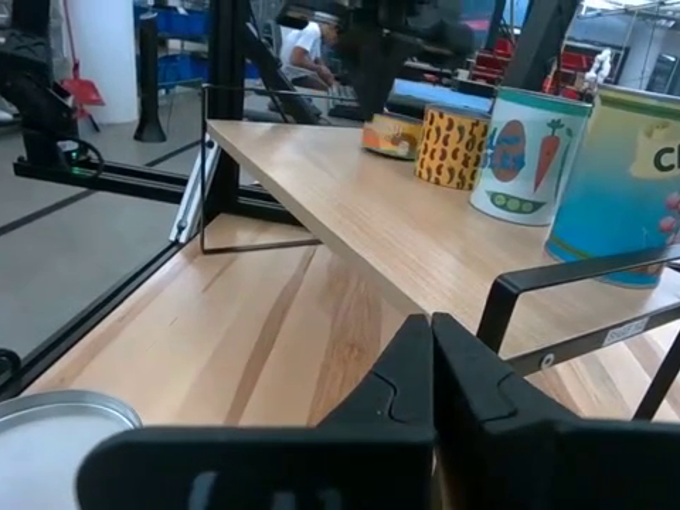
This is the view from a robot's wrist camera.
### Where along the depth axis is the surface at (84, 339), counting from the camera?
0.379 m

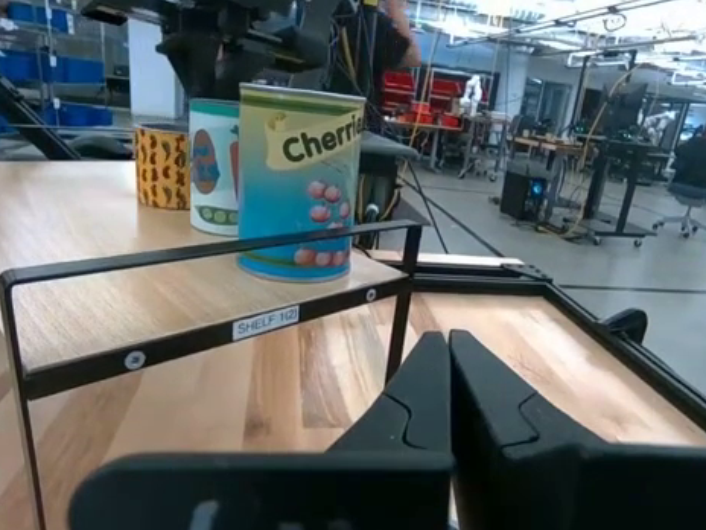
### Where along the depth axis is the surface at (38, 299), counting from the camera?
0.226 m

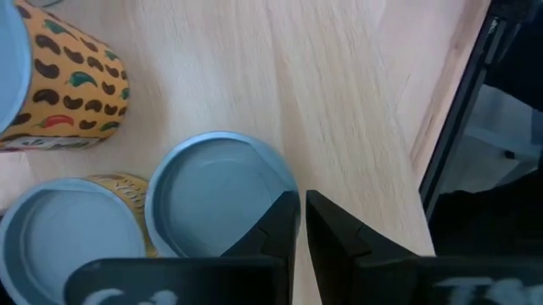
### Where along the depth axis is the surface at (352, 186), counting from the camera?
0.145 m

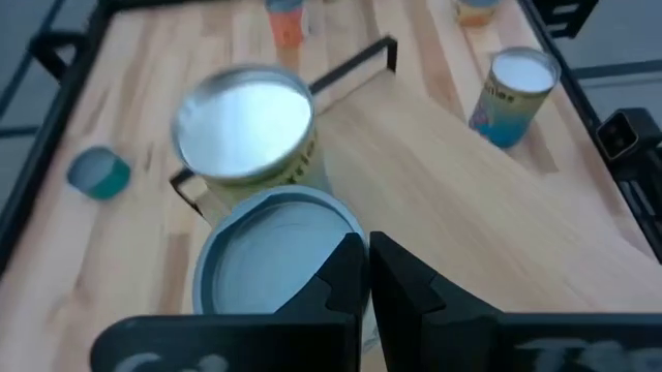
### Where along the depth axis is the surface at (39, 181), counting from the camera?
0.457 m

